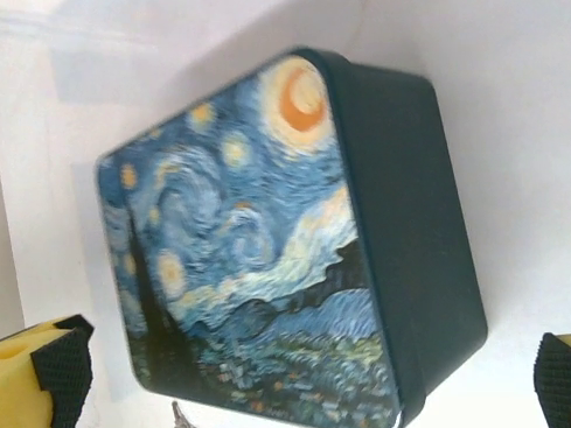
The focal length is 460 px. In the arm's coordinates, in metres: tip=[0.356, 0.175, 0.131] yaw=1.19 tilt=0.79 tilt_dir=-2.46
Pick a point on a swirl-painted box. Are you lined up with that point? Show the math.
Swirl-painted box: pixel (289, 246)
Where the gripper would land if it went straight down: (508, 251)
Gap right in the picture ≈ -0.049 m
Gap up in the picture ≈ 0.007 m
Picture right, in the arm's axes = (cos(yaw), sin(yaw)) = (cos(1.19), sin(1.19)) = (0.372, 0.928)
Picture up, in the arm's axes = (-sin(yaw), cos(yaw)) = (-0.928, 0.372)
Move = gap right × picture right + gap up × picture up = -0.049 × (0.372, 0.928) + 0.007 × (-0.928, 0.372) = (-0.025, -0.043) m
New position = tip + move = (0.356, 0.175) + (-0.025, -0.043) = (0.331, 0.132) m
Length of the move = √((-0.025)² + (-0.043)²) = 0.050 m
Lined up (within 0.02 m)? 0.050 ≥ 0.02, so no
